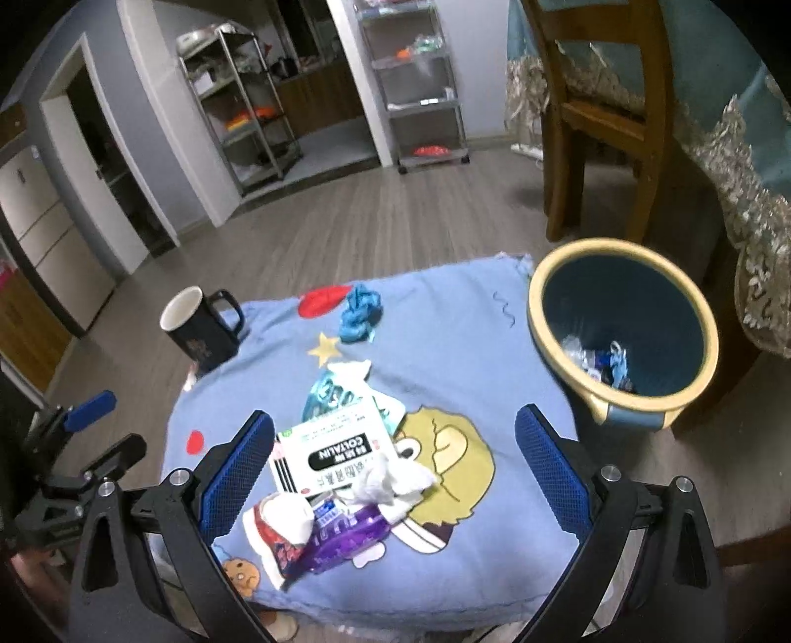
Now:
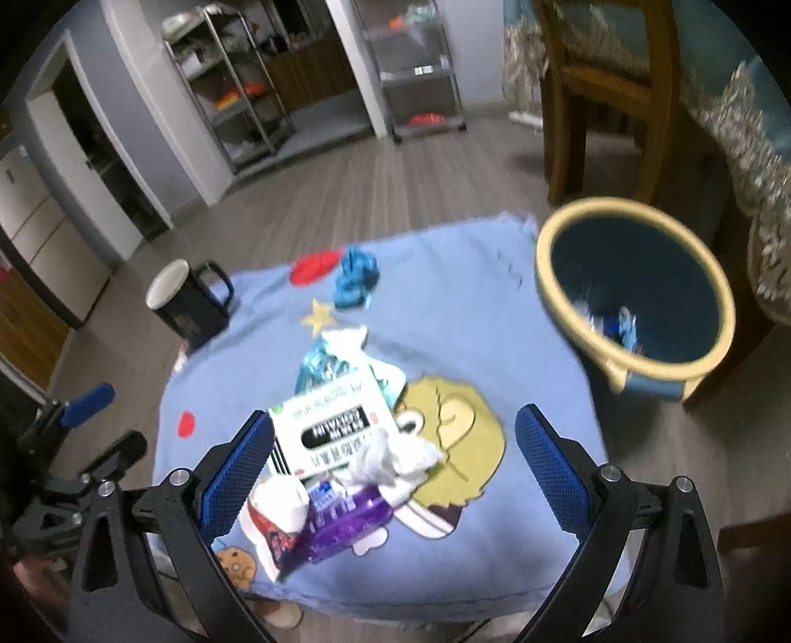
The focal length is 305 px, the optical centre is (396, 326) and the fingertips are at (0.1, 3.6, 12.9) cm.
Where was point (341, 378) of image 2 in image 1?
[347, 407]
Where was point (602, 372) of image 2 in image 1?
[587, 405]
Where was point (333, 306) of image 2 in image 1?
[339, 339]
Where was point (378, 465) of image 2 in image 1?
[379, 486]
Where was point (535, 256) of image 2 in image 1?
[528, 295]
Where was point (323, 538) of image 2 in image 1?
[325, 551]
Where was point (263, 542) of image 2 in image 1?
[269, 553]
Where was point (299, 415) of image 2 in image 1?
[306, 439]
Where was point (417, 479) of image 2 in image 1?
[414, 500]
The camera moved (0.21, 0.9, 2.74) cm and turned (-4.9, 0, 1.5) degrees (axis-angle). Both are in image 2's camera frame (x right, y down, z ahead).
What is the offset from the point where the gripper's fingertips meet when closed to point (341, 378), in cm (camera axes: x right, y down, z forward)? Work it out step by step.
Same point in image 1: (347, 407)
Lens distortion: small
Corrected for the turn = (347, 407) rotated by (4.9, 0, -1.5) degrees = (350, 381)
Disparity in x = 350 - 341 = 9 px, too small to triangulate
Depth ~ 25.0 cm
Right of the camera = (x - centre x) * depth / focal length = (341 - 396) * 25.0 / 305 = -4.5 cm
Down from the camera = (y - centre y) * depth / focal length = (378 - 326) * 25.0 / 305 = 4.3 cm
From the fingertips = (right, down, depth) - fingertips = (-4.5, 4.3, 25.0) - (0.1, 3.6, 12.9) = (-4.6, 0.7, 12.1) cm
Would the fingertips close on that exact spot? no
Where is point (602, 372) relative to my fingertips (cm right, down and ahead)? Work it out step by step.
Same point in image 1: (587, 405)
Lens distortion: too large to triangulate
Depth ~ 21.8 cm
Right of the camera ~ 17.9 cm
Down from the camera ~ 4.0 cm
From the fingertips = (right, down, depth) - fingertips = (17.9, 4.0, 21.8) - (0.1, 3.6, 12.9) = (17.8, 0.4, 8.9) cm
Would the fingertips close on that exact spot? no
